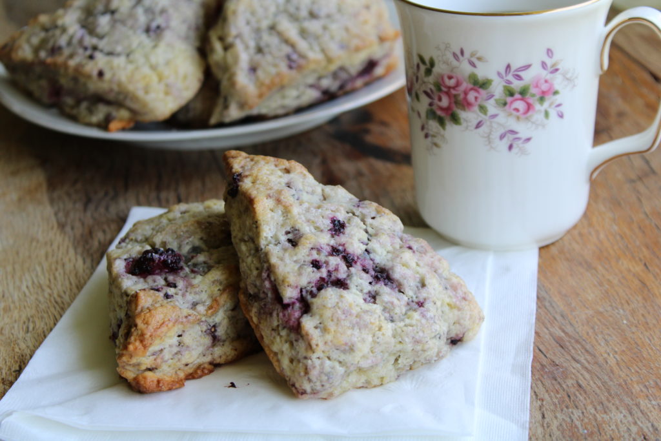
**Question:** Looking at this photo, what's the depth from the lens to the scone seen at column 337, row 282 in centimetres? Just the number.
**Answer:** 31.7

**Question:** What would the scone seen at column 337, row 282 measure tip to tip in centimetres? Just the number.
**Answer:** 9.0

